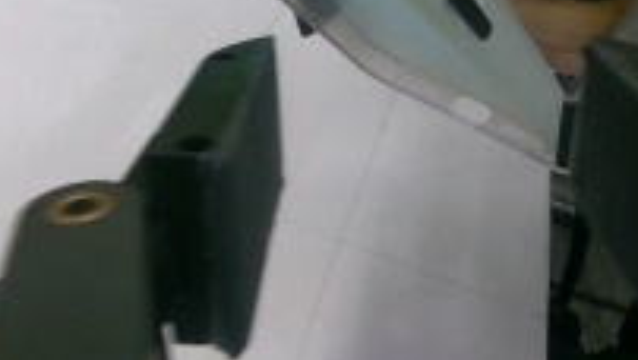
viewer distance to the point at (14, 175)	0.320m
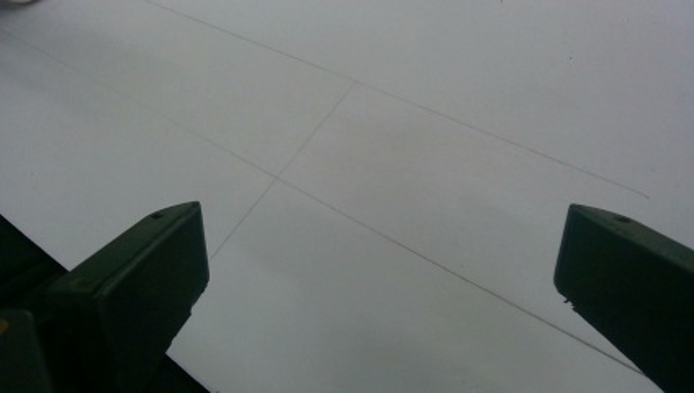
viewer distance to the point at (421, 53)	0.262m
